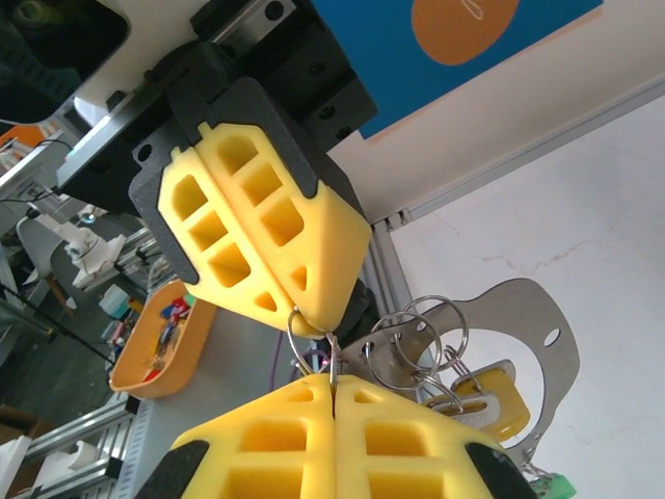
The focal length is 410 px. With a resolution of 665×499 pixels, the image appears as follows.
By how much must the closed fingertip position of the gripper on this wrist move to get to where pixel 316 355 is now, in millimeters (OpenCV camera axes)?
(-22, 124, 519)

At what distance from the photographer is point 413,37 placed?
2.014 ft

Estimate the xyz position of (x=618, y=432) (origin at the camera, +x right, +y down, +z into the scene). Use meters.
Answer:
(0.264, 0.168, 0.370)

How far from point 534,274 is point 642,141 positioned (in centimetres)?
26.3

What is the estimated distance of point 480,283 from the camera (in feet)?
1.82

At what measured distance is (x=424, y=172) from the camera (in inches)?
30.34

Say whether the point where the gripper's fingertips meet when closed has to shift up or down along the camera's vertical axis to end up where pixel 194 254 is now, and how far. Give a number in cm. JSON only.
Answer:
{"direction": "up", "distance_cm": 3.2}

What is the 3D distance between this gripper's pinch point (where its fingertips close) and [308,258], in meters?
0.03

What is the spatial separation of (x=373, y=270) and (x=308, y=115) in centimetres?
54.0

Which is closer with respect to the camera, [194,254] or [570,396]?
[194,254]

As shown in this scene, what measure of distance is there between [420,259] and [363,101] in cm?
50.6

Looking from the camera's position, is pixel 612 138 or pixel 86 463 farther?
pixel 86 463

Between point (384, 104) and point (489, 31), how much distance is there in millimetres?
189

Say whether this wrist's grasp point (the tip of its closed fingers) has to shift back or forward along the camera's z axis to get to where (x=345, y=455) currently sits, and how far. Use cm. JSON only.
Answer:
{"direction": "back", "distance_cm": 3.3}

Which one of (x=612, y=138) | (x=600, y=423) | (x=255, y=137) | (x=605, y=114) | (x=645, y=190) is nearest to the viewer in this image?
(x=255, y=137)

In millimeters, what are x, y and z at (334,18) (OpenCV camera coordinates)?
(5, -333, 585)

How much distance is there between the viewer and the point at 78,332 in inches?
119.08

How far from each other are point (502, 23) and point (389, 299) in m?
0.46

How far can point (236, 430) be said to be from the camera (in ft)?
0.22

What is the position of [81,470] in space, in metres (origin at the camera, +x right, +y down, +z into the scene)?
(-0.422, 0.374, 0.685)

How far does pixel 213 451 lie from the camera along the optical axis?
6.1cm

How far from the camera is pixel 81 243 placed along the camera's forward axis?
3.996 ft

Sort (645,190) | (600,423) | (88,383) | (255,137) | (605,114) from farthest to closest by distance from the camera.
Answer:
(88,383), (605,114), (645,190), (600,423), (255,137)

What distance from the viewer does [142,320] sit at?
83.8 cm

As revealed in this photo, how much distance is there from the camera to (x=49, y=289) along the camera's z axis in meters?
3.46

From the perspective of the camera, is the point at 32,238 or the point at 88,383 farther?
the point at 32,238

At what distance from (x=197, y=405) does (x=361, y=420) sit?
68.4 cm
